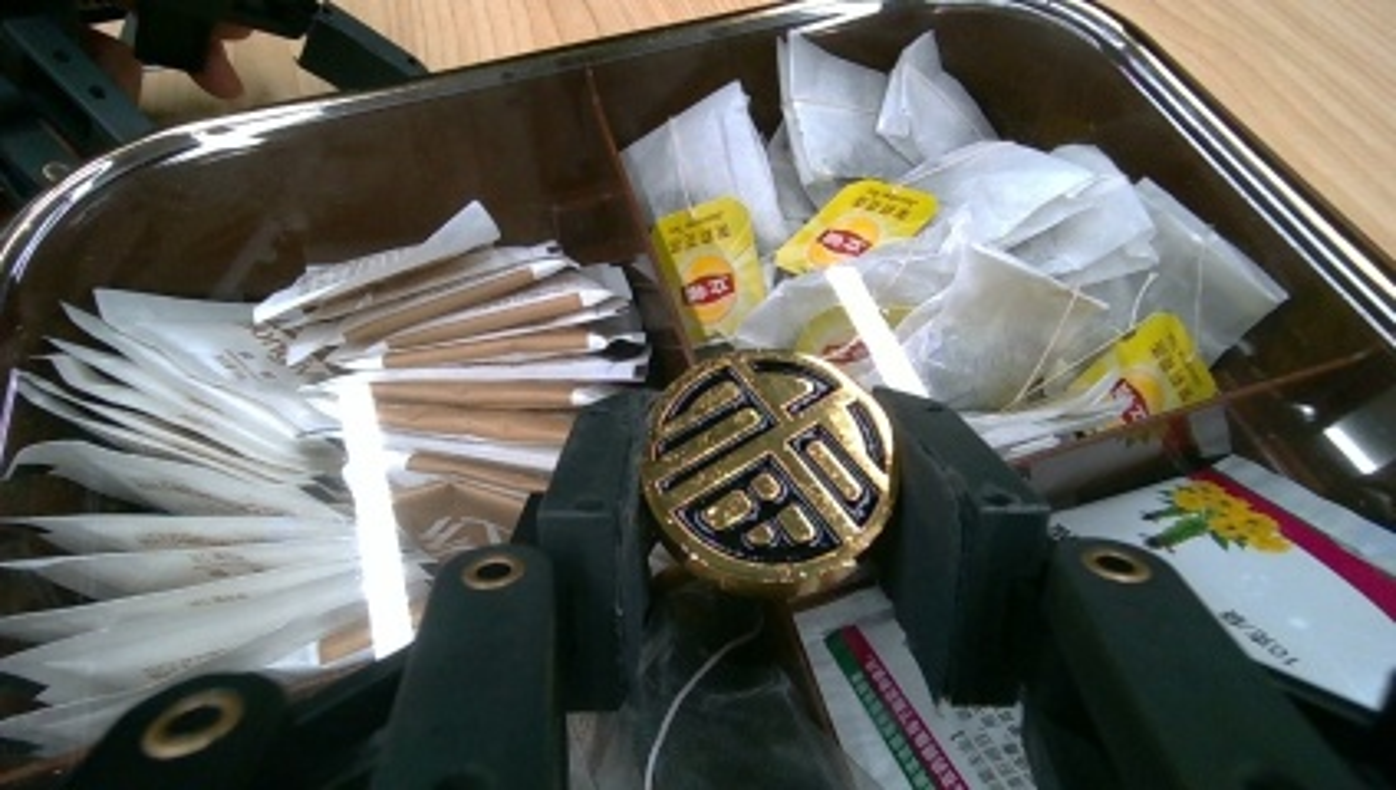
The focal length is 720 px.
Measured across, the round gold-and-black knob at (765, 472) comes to 2.9 centimeters.
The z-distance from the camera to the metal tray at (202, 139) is 15.4 centimeters.
